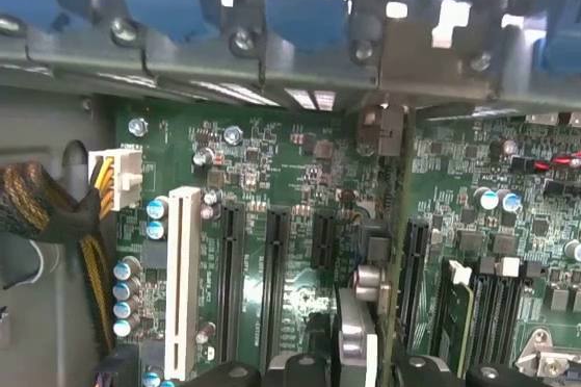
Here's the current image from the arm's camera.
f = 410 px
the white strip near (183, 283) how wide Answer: Close to 14 mm.
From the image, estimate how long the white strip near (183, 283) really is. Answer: 87 mm end to end.
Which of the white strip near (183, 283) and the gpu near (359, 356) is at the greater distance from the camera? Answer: The white strip is more distant.
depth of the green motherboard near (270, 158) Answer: Around 182 mm.
